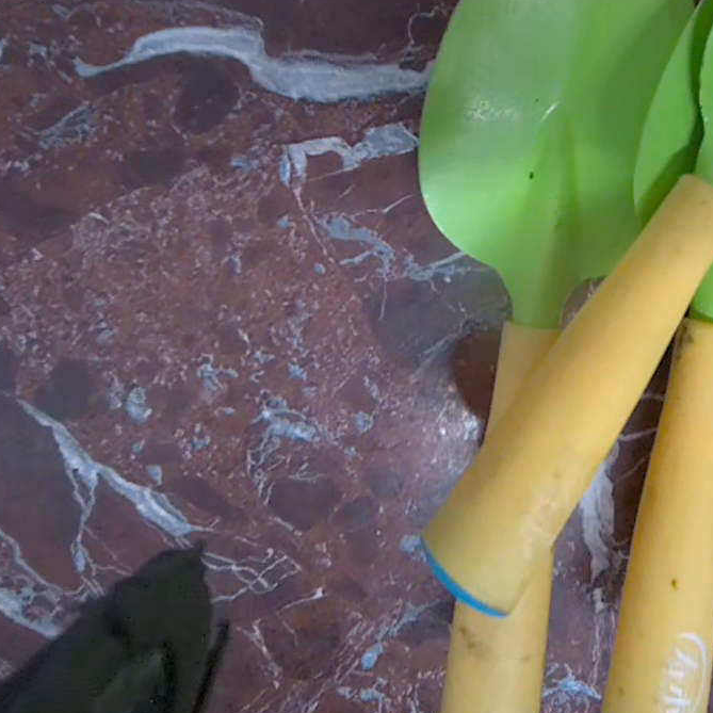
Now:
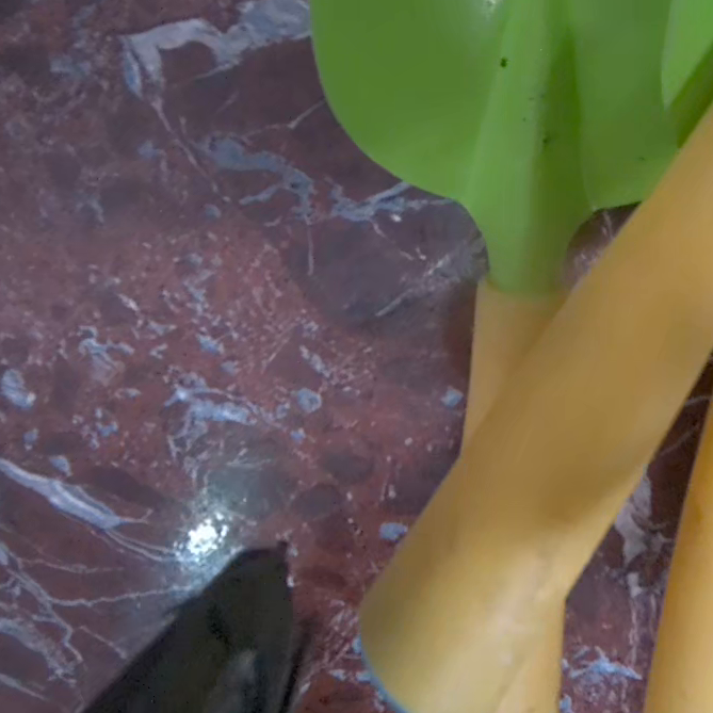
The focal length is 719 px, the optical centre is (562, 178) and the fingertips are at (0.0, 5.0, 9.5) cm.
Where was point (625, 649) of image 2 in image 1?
[588, 667]
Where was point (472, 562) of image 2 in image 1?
[509, 479]
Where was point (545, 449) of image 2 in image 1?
[558, 405]
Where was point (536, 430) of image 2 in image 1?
[553, 392]
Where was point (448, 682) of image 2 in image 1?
[489, 566]
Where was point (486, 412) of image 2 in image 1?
[509, 403]
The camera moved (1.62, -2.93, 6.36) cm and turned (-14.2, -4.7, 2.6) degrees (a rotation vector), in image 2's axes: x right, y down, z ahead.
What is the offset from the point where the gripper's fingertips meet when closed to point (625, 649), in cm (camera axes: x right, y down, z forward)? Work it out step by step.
In image 1: (588, 667)
Lens distortion: small
With the camera's turn undone = (588, 667) rotated by (14.2, 4.7, -2.6) degrees = (657, 440)
Parallax in y = 440 - 649 = -209 px
Pixels from centre = 440 - 178 = 262 px
Depth = (focal length * move down - pixels from centre * move ahead) / parallax = (719 * (-2.93) - 262 * 6.36) / (-209) = (-2106.67 - 1666.32) / (-209) = -3772.99 / (-209) = 18.1 cm
Right of the camera ≈ 1.6 cm
Down from the camera ≈ 11.1 cm
Offset = (right, down, depth) - fingertips = (1.6, 11.1, 18.1) - (0.0, 5.0, 9.5) = (1.6, 6.1, 8.6) cm
Between the fingers? no
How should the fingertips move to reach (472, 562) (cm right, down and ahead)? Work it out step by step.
In image 1: (509, 479)
Lens distortion: small
With the camera's turn undone = (509, 479) rotated by (14.2, 4.7, -2.6) degrees = (579, 286)
Parallax in y = 286 - 562 = -276 px
Pixels from centre = 286 - 178 = 108 px
Depth = (focal length * move down - pixels from centre * move ahead) / parallax = (719 * (-2.93) - 108 * 6.36) / (-276) = (-2106.67 - 686.88) / (-276) = -2793.55 / (-276) = 10.1 cm
Right of the camera ≈ -1.3 cm
Down from the camera ≈ 5.1 cm
Offset = (right, down, depth) - fingertips = (-1.3, 5.1, 10.1) - (0.0, 5.0, 9.5) = (-1.3, 0.1, 0.6) cm
Between the fingers? maybe
